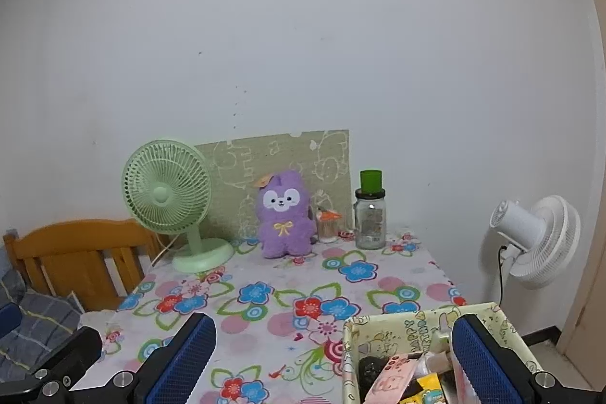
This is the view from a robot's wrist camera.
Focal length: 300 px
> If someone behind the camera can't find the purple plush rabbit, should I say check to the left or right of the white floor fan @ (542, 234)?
Left.
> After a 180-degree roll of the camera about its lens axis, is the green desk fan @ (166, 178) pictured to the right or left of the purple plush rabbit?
Right.
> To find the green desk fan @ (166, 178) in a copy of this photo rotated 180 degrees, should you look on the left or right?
Right.
